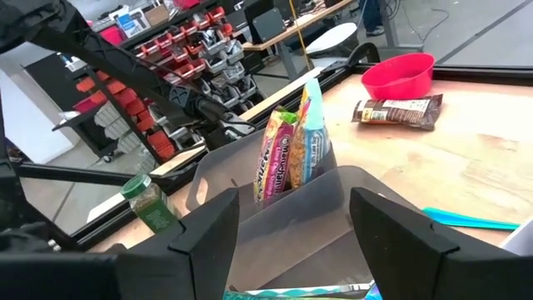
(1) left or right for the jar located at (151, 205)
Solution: left
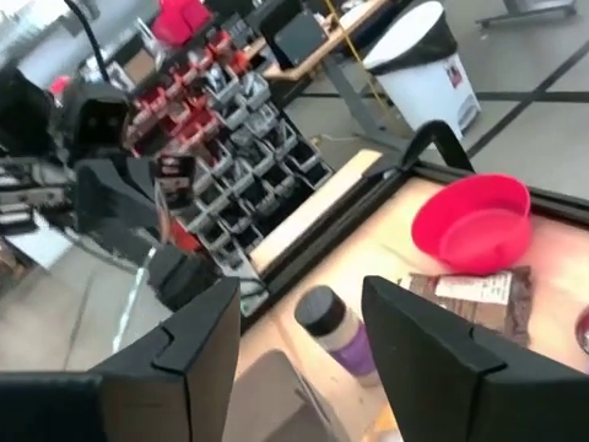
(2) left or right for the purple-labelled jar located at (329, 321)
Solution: right
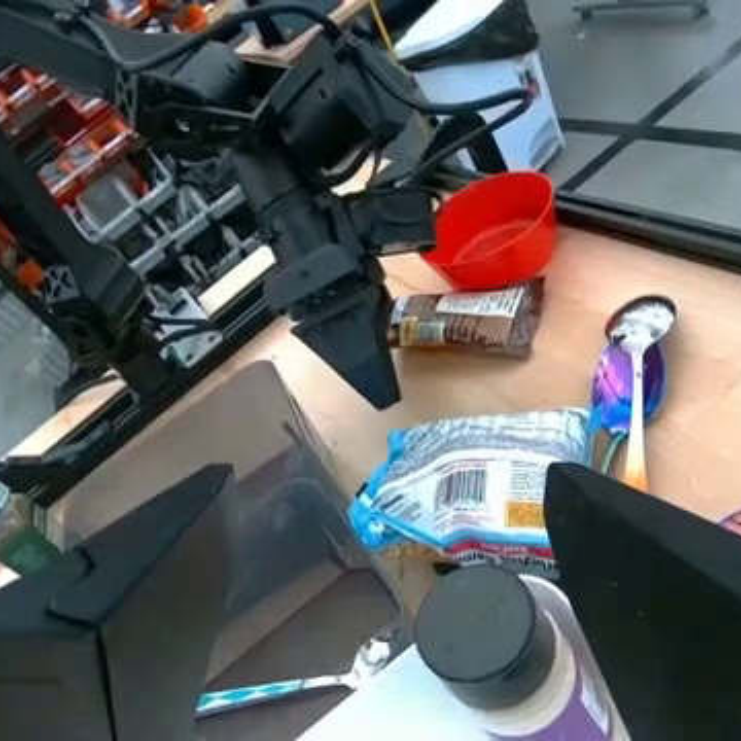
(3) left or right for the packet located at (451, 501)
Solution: right
